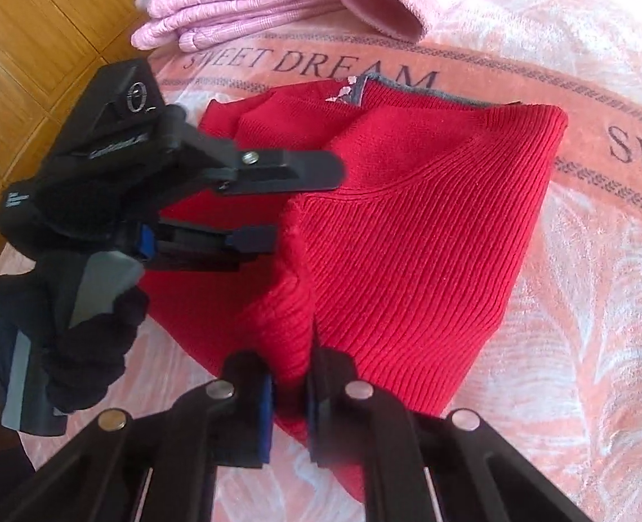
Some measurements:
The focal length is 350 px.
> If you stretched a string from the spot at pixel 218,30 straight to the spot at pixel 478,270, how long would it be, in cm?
Best guess: 50.6 centimeters.
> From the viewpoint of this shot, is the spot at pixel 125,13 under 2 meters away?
Yep
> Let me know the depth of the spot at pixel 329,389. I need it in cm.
8.3 centimeters, roughly.
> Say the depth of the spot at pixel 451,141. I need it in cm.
It's 23.4 centimeters away.
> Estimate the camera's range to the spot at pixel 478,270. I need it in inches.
Its depth is about 6.7 inches.
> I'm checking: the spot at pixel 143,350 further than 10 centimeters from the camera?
Yep
